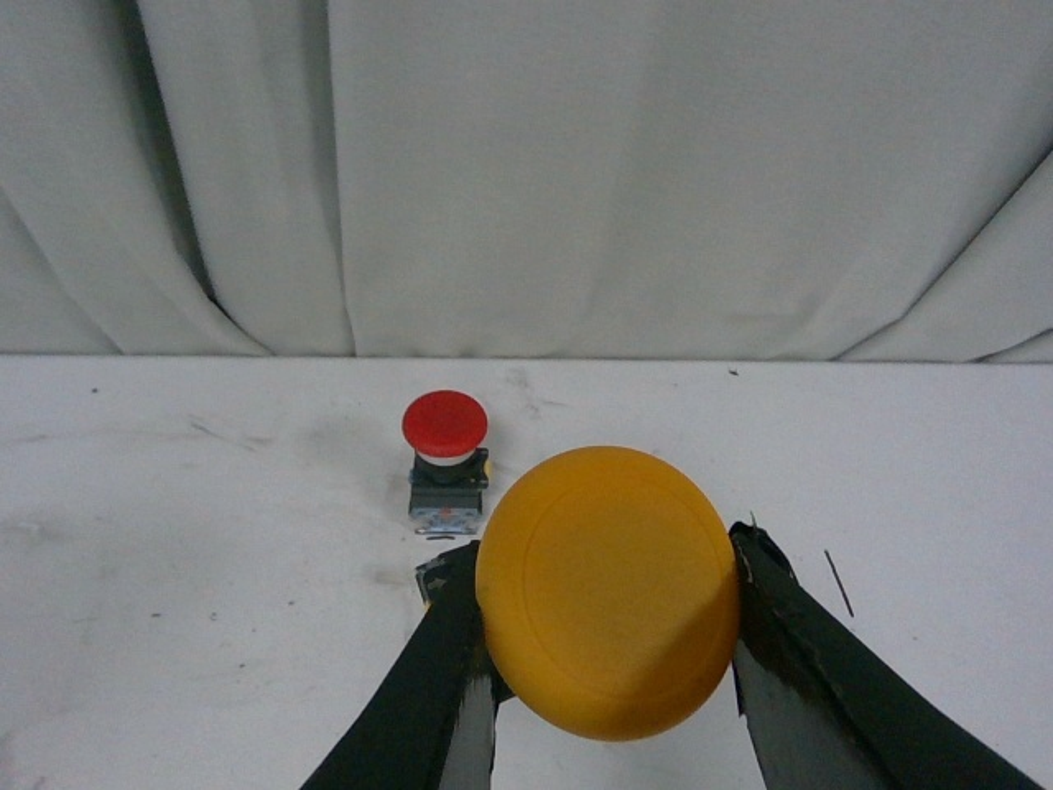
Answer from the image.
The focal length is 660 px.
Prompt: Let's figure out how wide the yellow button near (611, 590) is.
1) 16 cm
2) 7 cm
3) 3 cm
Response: 3) 3 cm

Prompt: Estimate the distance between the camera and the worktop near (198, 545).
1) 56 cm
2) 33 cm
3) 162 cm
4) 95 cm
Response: 2) 33 cm

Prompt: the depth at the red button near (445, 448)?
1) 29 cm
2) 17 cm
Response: 1) 29 cm

